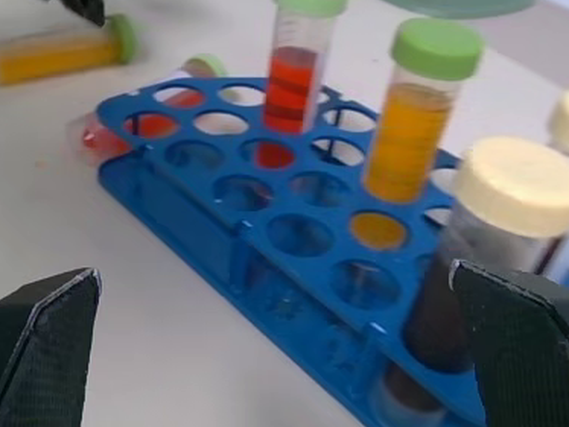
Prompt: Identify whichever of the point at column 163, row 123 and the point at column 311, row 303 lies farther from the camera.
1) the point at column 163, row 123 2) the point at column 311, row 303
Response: 1

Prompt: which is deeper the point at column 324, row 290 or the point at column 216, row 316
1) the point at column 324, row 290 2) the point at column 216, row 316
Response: 2

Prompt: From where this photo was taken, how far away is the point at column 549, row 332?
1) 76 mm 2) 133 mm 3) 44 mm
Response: 1

